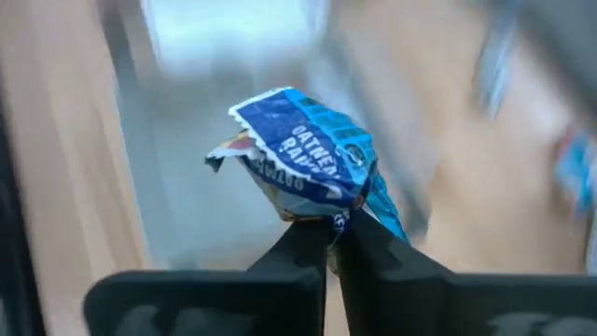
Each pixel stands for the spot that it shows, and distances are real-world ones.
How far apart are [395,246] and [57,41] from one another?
54.6 centimetres

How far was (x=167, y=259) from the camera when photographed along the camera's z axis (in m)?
0.327

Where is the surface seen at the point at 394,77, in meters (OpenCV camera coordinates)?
(0.146, -0.138, 0.456)

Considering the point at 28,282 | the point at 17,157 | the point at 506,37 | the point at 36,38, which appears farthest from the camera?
the point at 506,37

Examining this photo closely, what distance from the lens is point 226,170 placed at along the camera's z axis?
0.373m

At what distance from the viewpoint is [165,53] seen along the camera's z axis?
0.427 m

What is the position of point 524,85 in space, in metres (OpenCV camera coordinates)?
(0.359, -0.131, 0.474)

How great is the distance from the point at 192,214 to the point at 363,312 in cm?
31.0

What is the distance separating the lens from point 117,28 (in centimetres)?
44.2

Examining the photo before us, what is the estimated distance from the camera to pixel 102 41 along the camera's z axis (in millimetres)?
432

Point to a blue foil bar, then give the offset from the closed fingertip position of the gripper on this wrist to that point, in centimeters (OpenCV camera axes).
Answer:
[302,154], offset (-0.9, -2.2, -2.7)

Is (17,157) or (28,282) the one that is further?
(17,157)

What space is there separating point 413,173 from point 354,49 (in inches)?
8.42

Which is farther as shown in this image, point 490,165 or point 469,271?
point 490,165

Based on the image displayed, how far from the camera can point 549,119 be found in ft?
1.489

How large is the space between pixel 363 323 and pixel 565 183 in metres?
0.493

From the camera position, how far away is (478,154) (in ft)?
1.375

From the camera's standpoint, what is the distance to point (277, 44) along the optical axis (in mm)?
450
